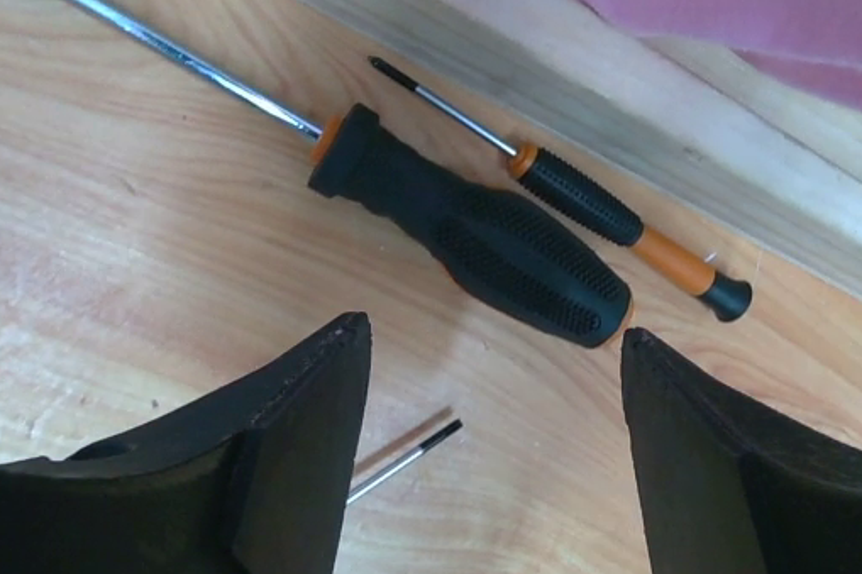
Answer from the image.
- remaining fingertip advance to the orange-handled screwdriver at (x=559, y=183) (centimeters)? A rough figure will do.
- 6 cm
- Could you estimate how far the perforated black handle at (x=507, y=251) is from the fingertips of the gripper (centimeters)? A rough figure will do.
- 3 cm
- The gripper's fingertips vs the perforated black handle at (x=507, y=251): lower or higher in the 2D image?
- lower
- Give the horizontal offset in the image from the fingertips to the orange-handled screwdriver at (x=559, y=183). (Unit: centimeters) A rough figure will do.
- 2 cm to the right
